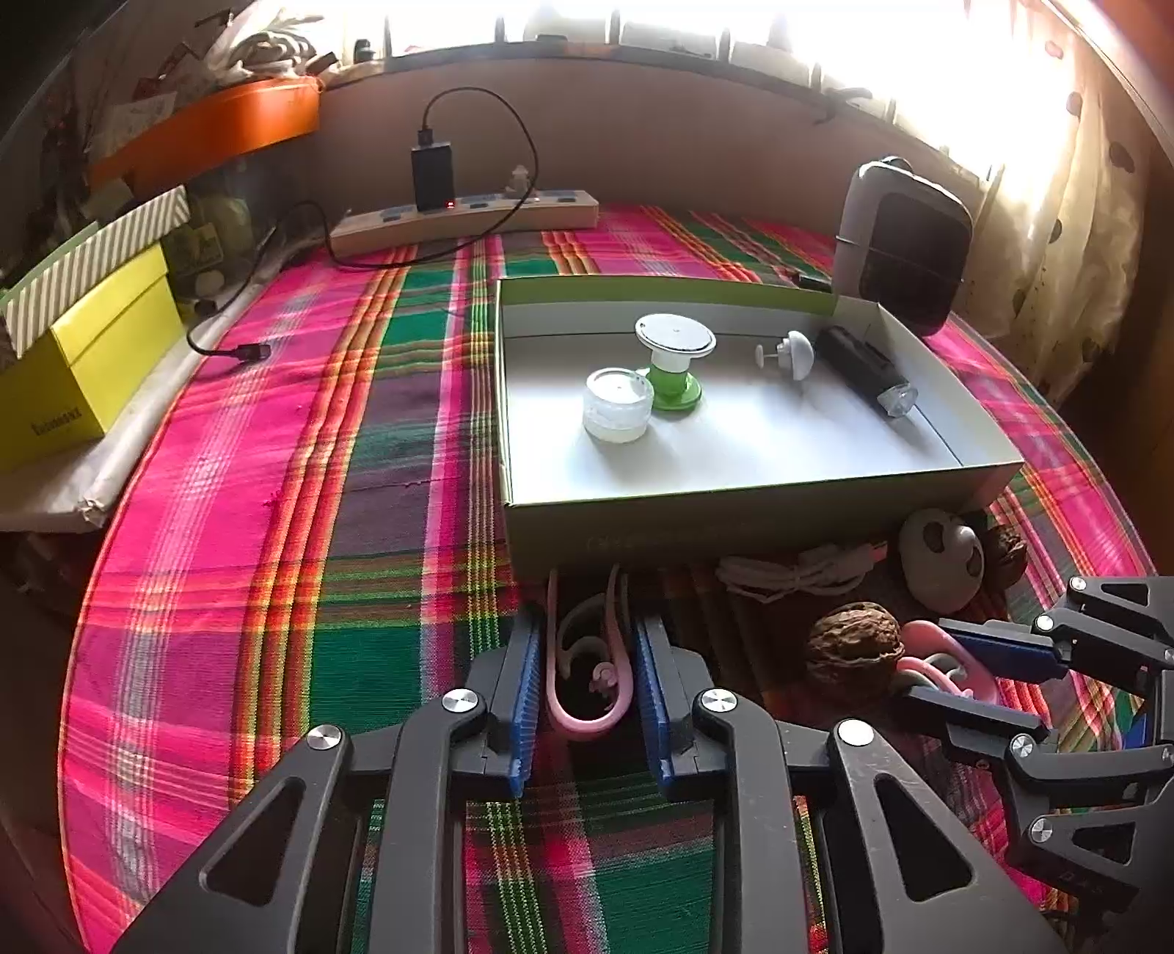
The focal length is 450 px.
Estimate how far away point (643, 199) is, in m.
0.478
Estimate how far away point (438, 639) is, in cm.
12.3
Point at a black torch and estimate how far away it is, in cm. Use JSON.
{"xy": [865, 371], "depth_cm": 20.5}
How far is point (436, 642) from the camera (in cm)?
12.2
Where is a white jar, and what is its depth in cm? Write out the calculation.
Position in the image: (618, 404)
Endpoints: (582, 401), (650, 410)
Apparent span = √((650 - 582)² + (410 - 401)²) = 69 px
Physical span ≈ 2.6 cm
Depth = focal length · physical span / apparent span = 450 · 2.6 / 69 = 17.0 cm
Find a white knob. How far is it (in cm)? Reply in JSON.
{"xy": [792, 354], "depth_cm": 20.0}
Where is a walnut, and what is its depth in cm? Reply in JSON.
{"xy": [850, 645], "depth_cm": 10.2}
